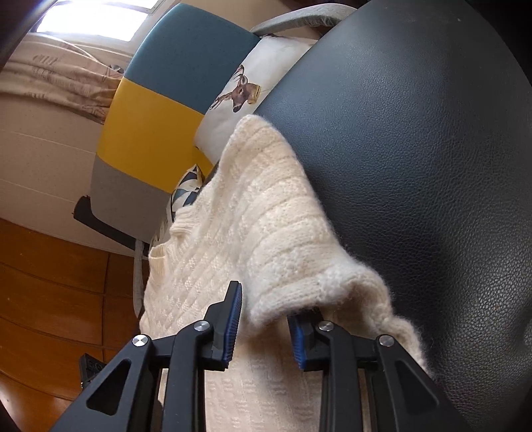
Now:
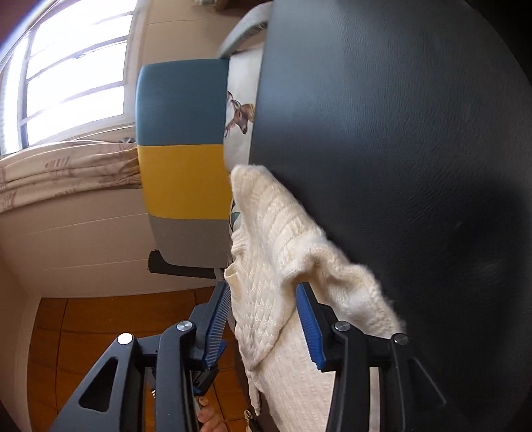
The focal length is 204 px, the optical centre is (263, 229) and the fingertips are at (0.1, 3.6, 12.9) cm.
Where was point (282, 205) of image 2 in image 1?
[305, 191]
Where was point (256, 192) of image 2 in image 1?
[270, 154]
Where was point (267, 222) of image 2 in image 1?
[266, 200]
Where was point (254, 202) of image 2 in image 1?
[258, 164]
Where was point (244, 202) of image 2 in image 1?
[238, 159]
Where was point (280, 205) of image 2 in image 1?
[301, 189]
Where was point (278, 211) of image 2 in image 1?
[296, 194]
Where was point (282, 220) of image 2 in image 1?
[300, 209]
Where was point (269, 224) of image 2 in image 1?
[270, 203]
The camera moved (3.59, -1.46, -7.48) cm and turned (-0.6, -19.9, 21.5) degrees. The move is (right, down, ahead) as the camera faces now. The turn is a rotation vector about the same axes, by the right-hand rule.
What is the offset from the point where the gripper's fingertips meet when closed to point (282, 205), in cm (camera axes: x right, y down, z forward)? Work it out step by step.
Same point in image 1: (305, 191)
Lens distortion: small
With the camera's turn undone = (305, 191) rotated by (0.6, 19.9, -21.5) degrees = (365, 155)
Parallax in x = 365 - 282 = 83 px
Pixels from centre = 365 - 263 = 102 px
Depth = (focal length · move right - pixels from centre · move ahead) / parallax = (204 · 3.59 - 102 · (-7.48)) / 83 = (732.36 - (-762.96)) / 83 = 1495.32 / 83 = 18.0 cm
Right of the camera = (x - centre x) · depth / focal length = (282 - 263) · 18.0 / 204 = 1.7 cm
Down from the camera = (y - centre y) · depth / focal length = (205 - 229) · 18.0 / 204 = -2.1 cm
Offset = (right, down, depth) - fingertips = (1.7, -2.1, 18.0) - (0.1, 3.6, 12.9) = (1.6, -5.7, 5.1) cm
Between the fingers? no
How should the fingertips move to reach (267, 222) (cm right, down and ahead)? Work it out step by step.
Same point in image 1: (266, 200)
Lens distortion: small
With the camera's turn undone = (266, 200) rotated by (0.6, 19.9, -21.5) degrees = (326, 183)
Parallax in x = 326 - 267 = 59 px
Pixels from centre = 326 - 263 = 63 px
Depth = (focal length · move right - pixels from centre · move ahead) / parallax = (204 · 3.59 - 63 · (-7.48)) / 59 = (732.36 - (-471.24)) / 59 = 1203.6 / 59 = 20.4 cm
Right of the camera = (x - centre x) · depth / focal length = (267 - 263) · 20.4 / 204 = 0.4 cm
Down from the camera = (y - centre y) · depth / focal length = (222 - 229) · 20.4 / 204 = -0.7 cm
Offset = (right, down, depth) - fingertips = (0.4, -0.7, 20.4) - (0.1, 3.6, 12.9) = (0.3, -4.3, 7.5) cm
Between the fingers? no
